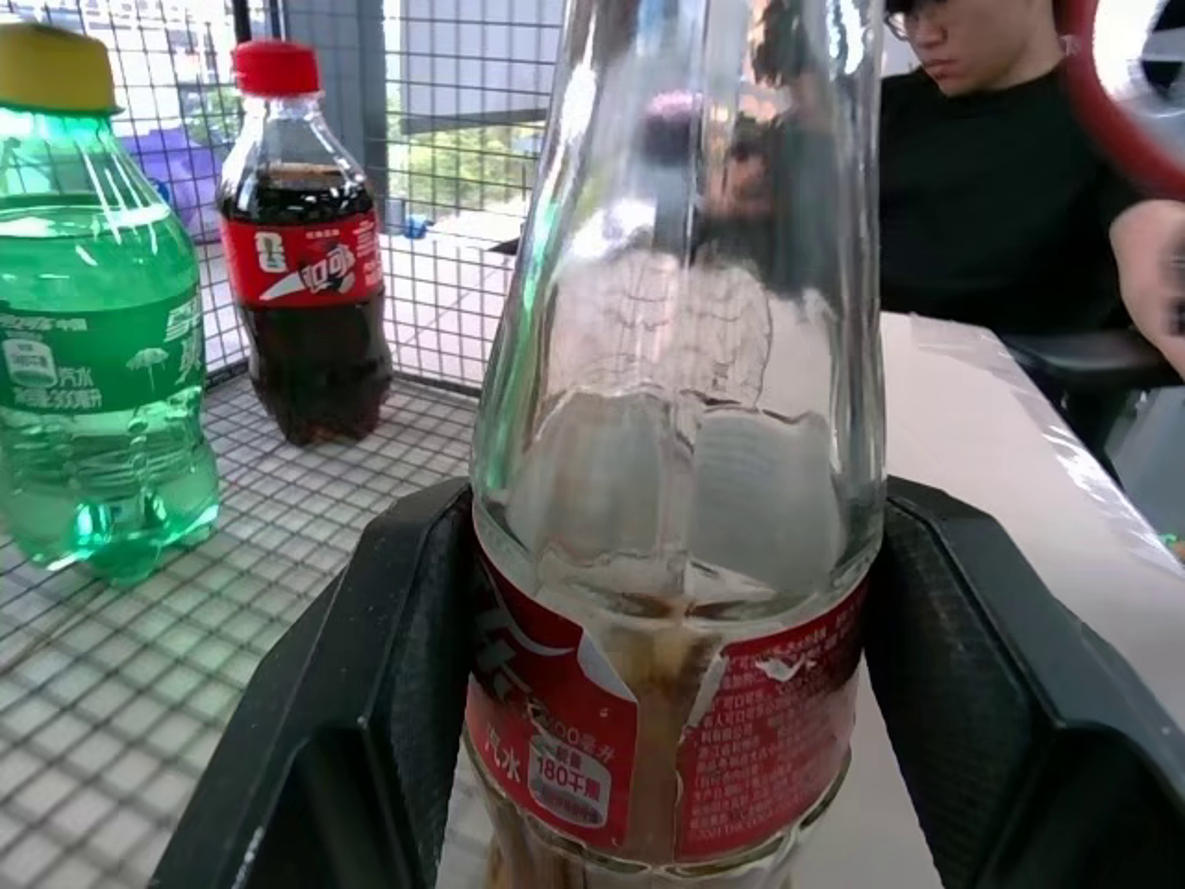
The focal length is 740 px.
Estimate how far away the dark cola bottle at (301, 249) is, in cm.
29.1
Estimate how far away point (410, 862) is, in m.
0.065
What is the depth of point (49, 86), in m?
0.186
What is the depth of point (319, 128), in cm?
27.9
